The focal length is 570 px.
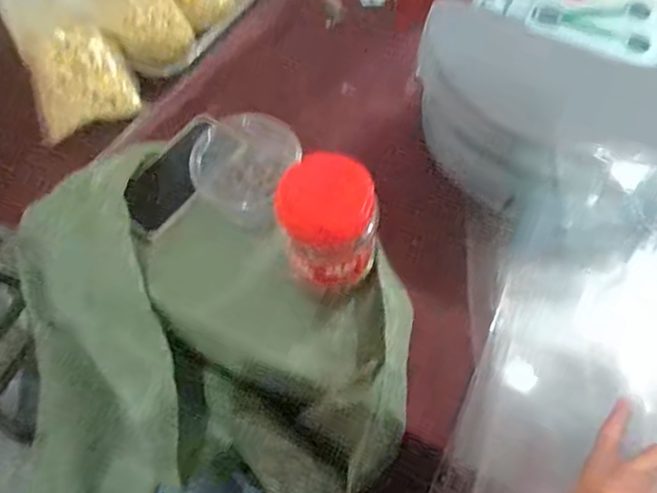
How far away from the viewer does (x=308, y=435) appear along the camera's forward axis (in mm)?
580

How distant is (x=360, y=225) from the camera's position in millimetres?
496

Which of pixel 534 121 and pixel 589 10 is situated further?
pixel 589 10

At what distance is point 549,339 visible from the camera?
536 millimetres

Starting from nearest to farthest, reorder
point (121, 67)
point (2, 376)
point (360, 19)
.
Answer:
point (121, 67) < point (360, 19) < point (2, 376)

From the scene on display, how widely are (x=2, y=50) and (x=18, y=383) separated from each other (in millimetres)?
608

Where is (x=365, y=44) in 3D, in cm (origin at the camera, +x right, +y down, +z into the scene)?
(4.8, -26.5, 72.7)

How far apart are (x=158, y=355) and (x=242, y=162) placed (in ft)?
0.751

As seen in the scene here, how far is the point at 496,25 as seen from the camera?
536 millimetres

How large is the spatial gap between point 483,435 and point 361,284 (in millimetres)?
176

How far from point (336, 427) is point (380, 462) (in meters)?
0.055

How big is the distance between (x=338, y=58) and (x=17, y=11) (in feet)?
1.224

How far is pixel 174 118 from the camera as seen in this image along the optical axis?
68.9 centimetres

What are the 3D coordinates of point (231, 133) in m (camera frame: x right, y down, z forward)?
(-0.110, -0.129, 0.640)

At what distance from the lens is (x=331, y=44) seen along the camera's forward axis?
2.410 ft

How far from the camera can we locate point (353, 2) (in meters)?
0.768

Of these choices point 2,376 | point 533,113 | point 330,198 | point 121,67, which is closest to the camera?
point 330,198

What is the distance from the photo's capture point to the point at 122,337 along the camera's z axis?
60.7 centimetres

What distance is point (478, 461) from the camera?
1.654 feet

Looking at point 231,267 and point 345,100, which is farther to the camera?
point 345,100

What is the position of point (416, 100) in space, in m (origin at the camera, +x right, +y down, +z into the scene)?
(0.106, -0.178, 0.678)

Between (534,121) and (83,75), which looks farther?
(83,75)

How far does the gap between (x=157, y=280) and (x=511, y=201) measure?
1.235ft
